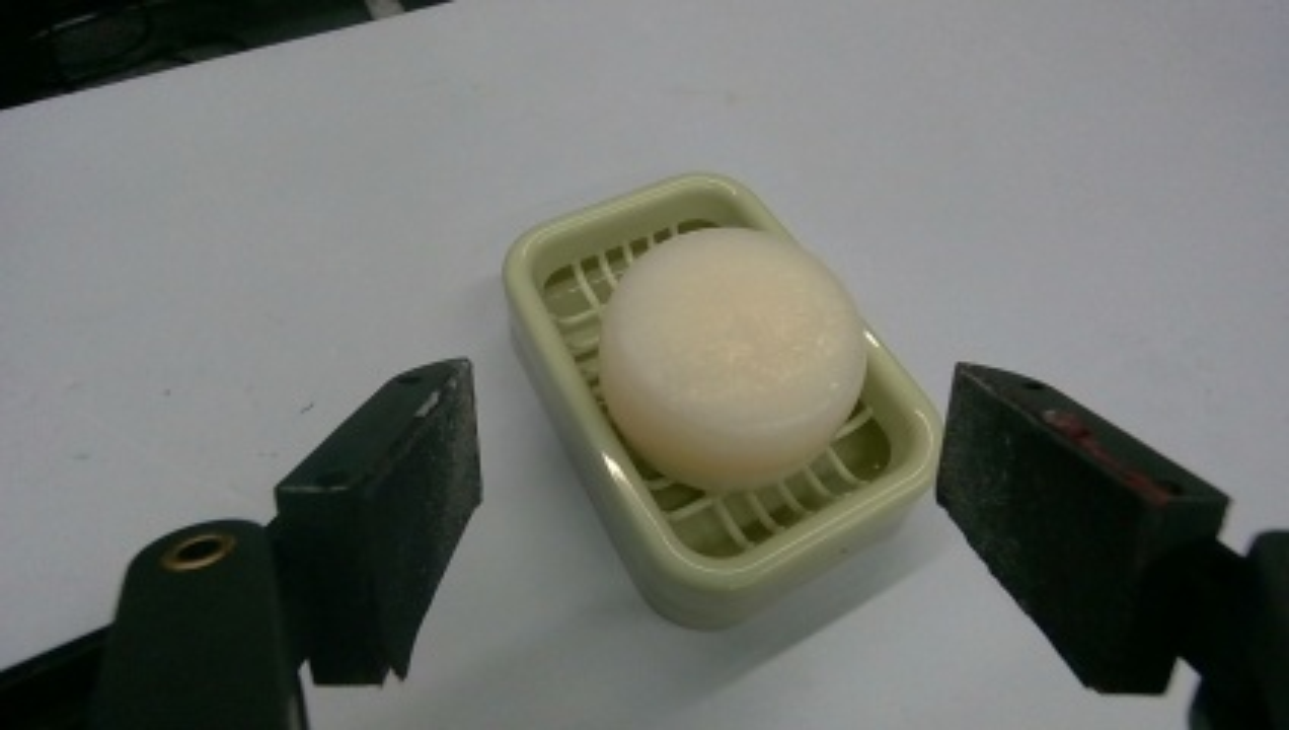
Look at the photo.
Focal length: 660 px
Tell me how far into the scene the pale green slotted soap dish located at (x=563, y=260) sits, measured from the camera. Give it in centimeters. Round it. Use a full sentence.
The camera is separated from the pale green slotted soap dish located at (x=563, y=260) by 20cm.
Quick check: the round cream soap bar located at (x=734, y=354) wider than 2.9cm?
yes
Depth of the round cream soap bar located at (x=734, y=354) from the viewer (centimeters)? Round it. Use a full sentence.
The range from the camera to the round cream soap bar located at (x=734, y=354) is 15cm.
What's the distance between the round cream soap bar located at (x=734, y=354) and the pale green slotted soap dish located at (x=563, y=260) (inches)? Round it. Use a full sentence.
Taking depth into account, the round cream soap bar located at (x=734, y=354) and the pale green slotted soap dish located at (x=563, y=260) are 3in apart.
